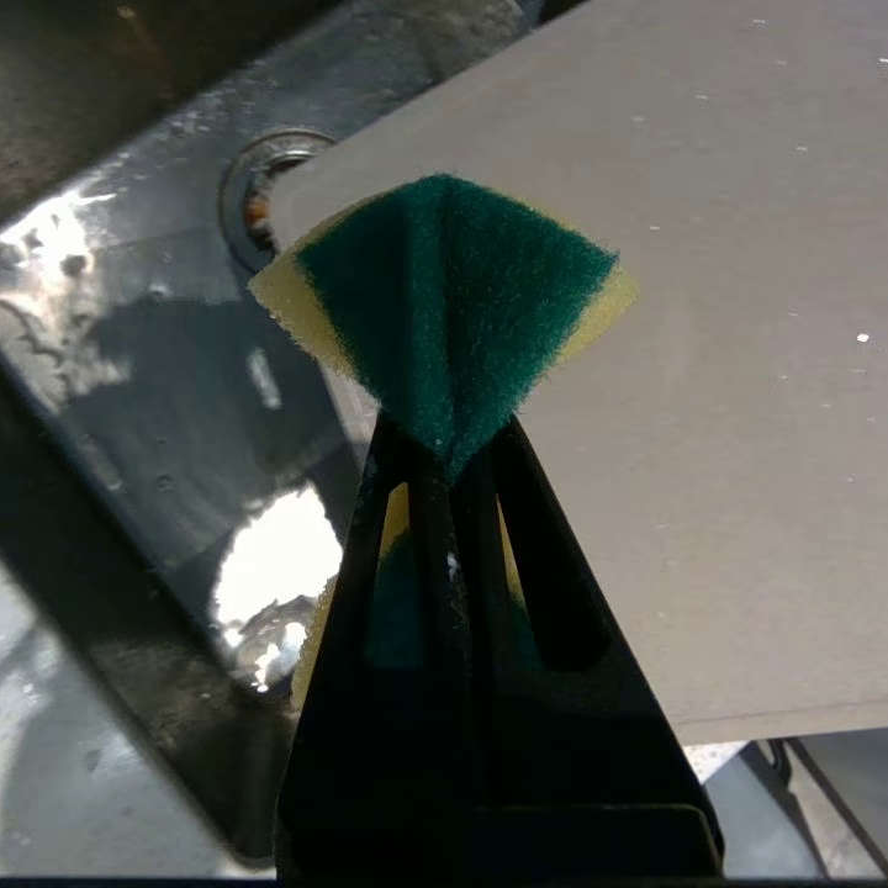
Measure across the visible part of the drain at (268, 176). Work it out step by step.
True size ≈ 10.6 cm
Edges: (230, 250), (294, 129)
Size in pixels = √((294 − 230)² + (250 − 129)²) = 137 px
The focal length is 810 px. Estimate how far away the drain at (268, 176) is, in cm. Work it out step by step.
Depth = focal length × true size / size in pixels = 810 × 10.6 / 137 = 62.7 cm
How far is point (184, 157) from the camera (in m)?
0.594
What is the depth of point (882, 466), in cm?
24.0
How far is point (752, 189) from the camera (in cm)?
24.2
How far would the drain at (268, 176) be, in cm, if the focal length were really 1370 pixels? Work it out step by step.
Depth = focal length × true size / size in pixels = 1370 × 10.6 / 137 = 106.0 cm
